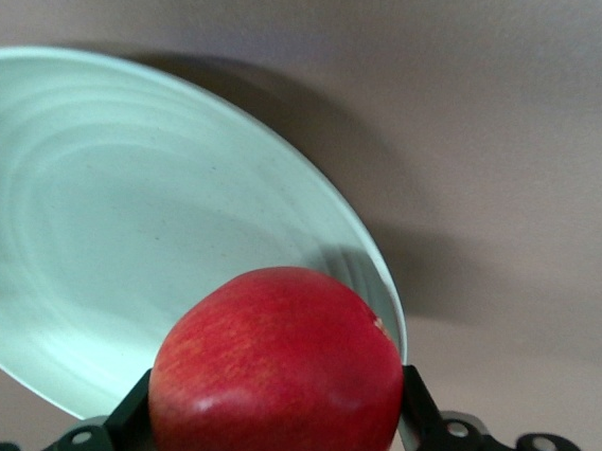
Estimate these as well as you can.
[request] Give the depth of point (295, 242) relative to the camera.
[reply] 6.2 in
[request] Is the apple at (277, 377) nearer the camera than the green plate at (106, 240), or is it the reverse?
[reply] the apple
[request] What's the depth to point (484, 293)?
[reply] 6.2 in
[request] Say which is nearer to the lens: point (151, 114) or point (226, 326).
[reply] point (226, 326)
